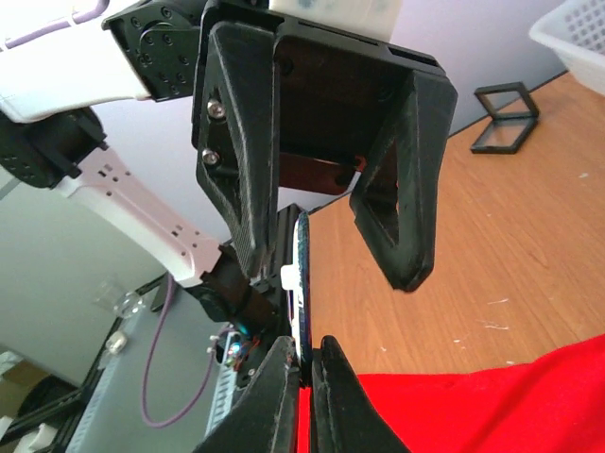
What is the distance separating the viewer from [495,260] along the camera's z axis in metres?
0.416

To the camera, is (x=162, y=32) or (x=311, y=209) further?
(x=311, y=209)

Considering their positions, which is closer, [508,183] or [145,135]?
[508,183]

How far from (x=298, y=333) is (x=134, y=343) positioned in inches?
33.51

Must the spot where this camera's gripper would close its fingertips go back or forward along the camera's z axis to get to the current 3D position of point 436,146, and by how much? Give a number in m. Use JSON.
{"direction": "forward", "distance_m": 0.028}

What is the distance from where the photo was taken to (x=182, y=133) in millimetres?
735

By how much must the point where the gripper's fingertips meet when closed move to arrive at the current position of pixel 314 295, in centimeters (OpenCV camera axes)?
(1.7, 7.5, 46.5)

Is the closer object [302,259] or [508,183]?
[302,259]

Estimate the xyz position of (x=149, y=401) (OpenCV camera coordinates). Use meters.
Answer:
(-0.260, 0.302, 0.625)

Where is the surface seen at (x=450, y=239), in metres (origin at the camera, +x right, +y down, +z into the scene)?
(0.192, 0.019, 0.478)

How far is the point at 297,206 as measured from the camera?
0.808 meters

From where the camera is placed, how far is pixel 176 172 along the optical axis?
0.783 m

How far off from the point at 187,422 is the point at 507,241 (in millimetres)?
497

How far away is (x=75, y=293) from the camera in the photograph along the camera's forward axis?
41.29 inches

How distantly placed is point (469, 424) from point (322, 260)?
33.7cm

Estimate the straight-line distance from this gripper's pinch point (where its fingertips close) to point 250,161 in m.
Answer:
0.053

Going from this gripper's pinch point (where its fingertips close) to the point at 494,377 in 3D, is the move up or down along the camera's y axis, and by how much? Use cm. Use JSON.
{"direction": "down", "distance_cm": 10.1}

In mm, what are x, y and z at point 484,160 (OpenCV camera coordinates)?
(268, -94, 540)

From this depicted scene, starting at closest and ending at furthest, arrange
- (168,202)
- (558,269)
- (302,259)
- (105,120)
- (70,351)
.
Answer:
1. (302,259)
2. (558,269)
3. (105,120)
4. (168,202)
5. (70,351)

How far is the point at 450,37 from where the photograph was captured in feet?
2.005

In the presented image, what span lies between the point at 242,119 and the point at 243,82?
0.046 ft

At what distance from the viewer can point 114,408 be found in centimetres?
67.6

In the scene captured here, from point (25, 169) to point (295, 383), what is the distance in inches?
16.37

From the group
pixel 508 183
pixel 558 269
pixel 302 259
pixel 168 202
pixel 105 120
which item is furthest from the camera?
pixel 168 202

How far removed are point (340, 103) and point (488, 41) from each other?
0.610 metres

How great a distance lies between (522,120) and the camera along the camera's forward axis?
1.775ft

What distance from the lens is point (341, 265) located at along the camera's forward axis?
0.572m
